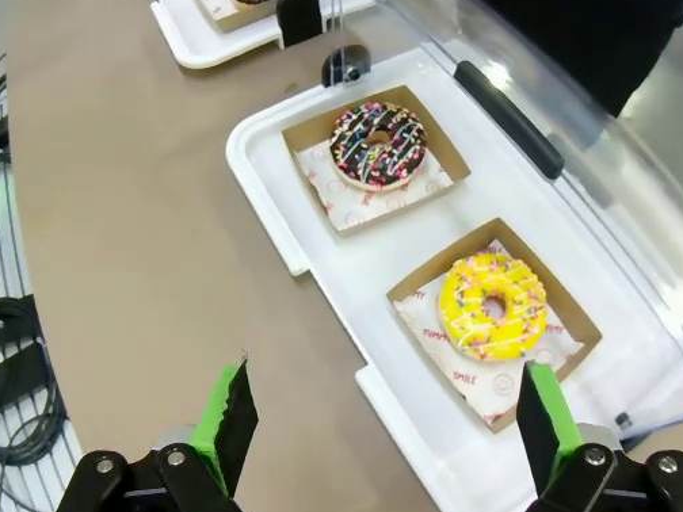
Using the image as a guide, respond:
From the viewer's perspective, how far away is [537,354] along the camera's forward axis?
1.280 feet

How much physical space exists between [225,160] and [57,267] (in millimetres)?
214

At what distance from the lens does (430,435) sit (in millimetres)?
374

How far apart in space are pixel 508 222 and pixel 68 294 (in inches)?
17.44

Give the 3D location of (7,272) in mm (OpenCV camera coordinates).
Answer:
(-505, 29, 622)

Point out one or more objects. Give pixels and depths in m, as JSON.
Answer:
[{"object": "yellow donut", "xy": [493, 305], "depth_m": 0.411}]

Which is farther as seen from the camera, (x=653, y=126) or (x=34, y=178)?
(x=653, y=126)

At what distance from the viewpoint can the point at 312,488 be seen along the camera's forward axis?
1.207ft

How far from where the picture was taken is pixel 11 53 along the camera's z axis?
2.027 feet

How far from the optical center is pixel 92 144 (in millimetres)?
523

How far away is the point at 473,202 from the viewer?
462 mm

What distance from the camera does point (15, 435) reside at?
51.4 cm

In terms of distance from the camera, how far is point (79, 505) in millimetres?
78

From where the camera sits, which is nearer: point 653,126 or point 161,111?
point 161,111

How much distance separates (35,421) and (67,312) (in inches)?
8.48

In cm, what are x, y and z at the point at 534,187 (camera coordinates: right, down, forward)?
(19.4, -6.9, 46.7)

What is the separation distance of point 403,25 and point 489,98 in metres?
0.103

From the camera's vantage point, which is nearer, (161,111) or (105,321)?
(105,321)
